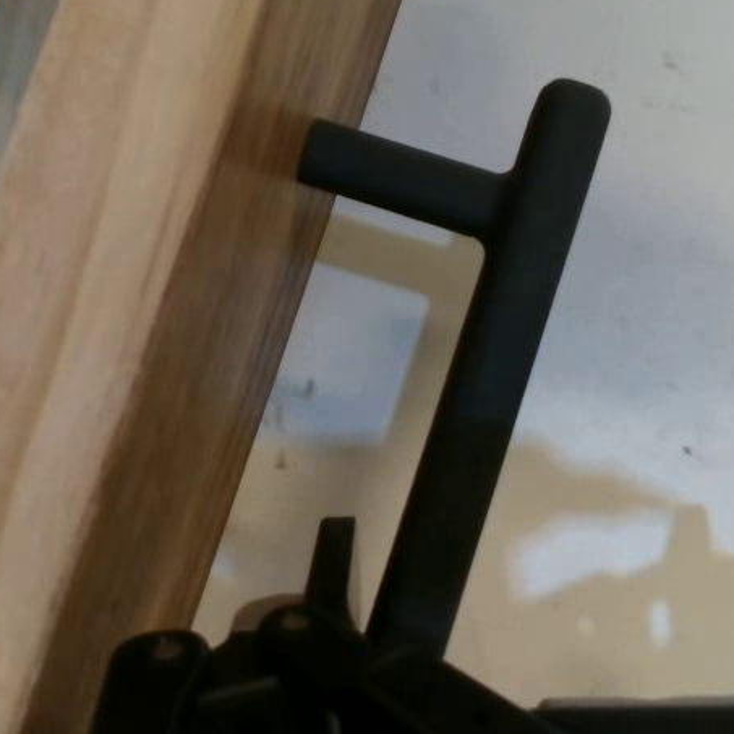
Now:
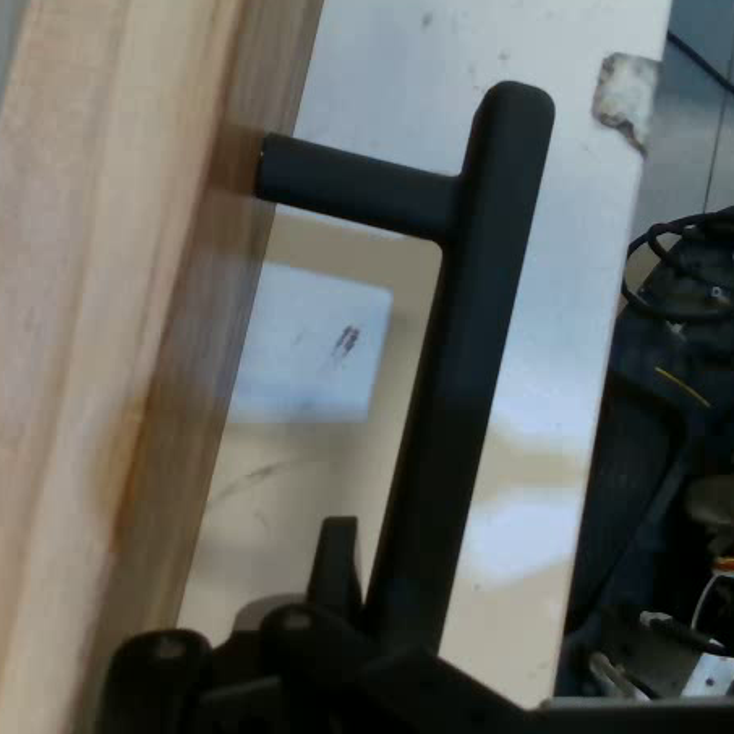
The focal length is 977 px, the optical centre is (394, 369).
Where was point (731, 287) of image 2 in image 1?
out of view
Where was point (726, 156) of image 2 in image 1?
out of view
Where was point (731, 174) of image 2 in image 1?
out of view
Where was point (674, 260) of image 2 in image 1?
out of view
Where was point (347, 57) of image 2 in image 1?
out of view
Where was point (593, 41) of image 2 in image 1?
out of view
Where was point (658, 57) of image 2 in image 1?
out of view
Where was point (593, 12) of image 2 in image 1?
out of view
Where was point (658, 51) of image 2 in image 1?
out of view
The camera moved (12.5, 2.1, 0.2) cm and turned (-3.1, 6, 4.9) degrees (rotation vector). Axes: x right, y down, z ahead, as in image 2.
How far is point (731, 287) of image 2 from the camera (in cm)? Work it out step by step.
Same point in image 1: out of view, so can't triangulate
Depth by eye ≈ 67.5 cm
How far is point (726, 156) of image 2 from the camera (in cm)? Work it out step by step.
Same point in image 1: out of view, so can't triangulate
Depth by eye ≈ 93.4 cm
